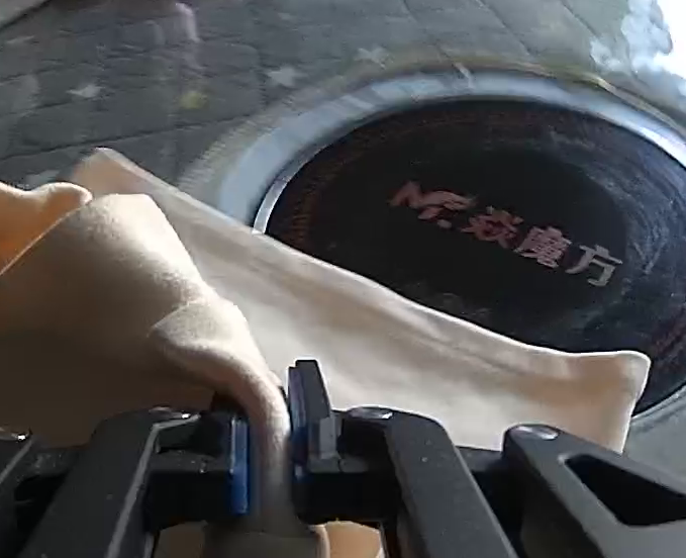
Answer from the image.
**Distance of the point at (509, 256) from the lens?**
34.0 cm.

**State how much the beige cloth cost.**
Can't tell from the photo.

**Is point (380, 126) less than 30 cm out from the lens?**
No.

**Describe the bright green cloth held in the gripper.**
The cloth is beige, not green.

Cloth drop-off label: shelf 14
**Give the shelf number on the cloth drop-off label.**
The cloth drop-off label says shelf 14.

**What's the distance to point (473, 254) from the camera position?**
34.1 cm.

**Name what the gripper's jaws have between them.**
A fold of beige cloth.

